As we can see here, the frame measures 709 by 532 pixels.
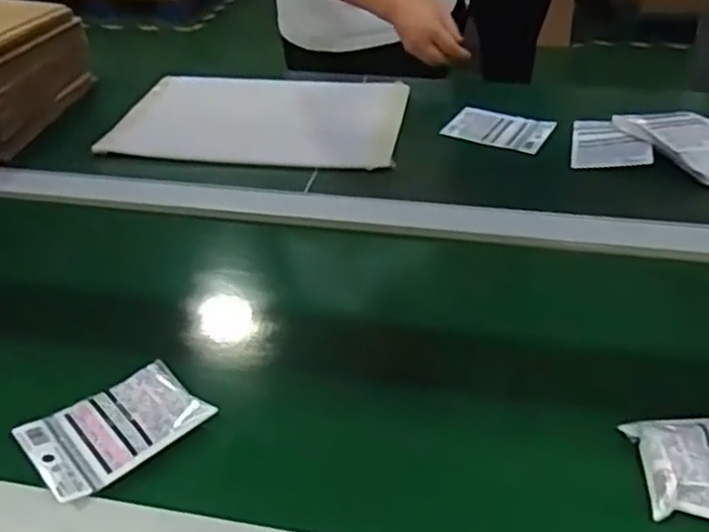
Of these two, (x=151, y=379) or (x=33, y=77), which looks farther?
(x=33, y=77)

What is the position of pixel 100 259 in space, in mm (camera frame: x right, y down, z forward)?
(-348, -9, 971)

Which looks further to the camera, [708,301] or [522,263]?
[522,263]

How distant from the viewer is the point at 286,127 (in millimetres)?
1103

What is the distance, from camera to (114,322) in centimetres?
102.7

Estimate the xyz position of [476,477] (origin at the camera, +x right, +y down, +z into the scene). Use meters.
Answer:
(0.143, 0.247, 0.826)

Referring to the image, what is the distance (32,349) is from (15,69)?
1.247 ft

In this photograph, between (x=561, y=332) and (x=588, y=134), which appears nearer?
(x=588, y=134)

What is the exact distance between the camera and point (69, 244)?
3.054ft

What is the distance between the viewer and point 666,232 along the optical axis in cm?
87.9

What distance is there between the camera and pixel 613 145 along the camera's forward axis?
37.00 inches

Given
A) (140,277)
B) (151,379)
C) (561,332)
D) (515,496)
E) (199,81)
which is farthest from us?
(561,332)

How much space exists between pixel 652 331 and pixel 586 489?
2.003 ft

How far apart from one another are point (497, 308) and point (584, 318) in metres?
0.168

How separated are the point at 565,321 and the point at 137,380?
0.983 meters

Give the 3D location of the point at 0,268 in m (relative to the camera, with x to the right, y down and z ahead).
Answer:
(-0.432, 0.003, 0.863)

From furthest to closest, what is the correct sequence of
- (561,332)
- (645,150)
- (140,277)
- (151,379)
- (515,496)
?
1. (561,332)
2. (140,277)
3. (645,150)
4. (515,496)
5. (151,379)

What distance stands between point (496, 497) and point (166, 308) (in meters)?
0.575

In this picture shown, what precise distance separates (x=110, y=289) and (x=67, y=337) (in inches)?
3.41

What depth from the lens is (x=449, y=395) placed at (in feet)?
2.827

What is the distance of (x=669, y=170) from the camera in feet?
2.894

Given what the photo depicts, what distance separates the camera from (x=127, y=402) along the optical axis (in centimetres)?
58.4

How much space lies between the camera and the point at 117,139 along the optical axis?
98.9cm
